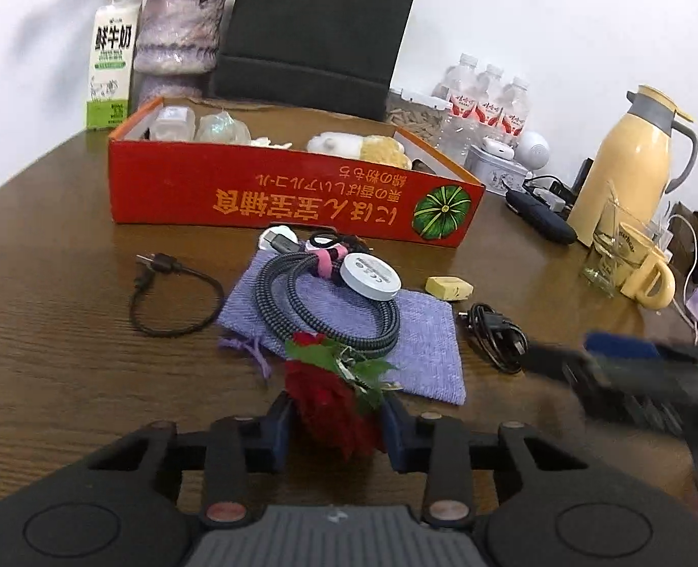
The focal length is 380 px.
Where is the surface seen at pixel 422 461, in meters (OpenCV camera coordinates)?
(0.021, 0.049, 0.096)

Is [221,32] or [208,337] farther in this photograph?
[221,32]

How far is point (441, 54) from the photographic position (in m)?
0.595

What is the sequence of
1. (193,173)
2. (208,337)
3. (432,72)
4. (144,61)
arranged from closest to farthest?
(208,337) → (193,173) → (144,61) → (432,72)

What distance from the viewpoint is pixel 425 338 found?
0.232m

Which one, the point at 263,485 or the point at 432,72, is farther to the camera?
the point at 432,72

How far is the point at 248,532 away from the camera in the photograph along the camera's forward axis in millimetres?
50

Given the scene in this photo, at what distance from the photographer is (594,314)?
0.346m

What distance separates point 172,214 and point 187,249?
0.038 m

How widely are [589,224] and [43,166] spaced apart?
0.789m

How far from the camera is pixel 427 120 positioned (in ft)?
1.868

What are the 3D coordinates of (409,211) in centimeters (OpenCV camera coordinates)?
(5.3, -6.3, 32.9)

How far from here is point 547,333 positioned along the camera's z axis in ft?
0.938

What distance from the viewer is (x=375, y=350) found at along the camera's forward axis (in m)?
0.202

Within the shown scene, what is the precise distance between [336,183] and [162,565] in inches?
11.11

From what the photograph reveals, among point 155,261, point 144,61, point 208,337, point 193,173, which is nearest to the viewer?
point 208,337

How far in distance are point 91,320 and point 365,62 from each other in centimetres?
49.7

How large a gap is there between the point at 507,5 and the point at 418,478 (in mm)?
782

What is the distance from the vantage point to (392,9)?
0.445m

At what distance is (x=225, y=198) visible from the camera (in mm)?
276

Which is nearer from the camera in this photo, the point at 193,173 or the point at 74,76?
the point at 193,173

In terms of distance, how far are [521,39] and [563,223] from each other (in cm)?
39.5

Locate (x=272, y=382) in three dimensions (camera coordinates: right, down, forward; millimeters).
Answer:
(-38, 49, 181)
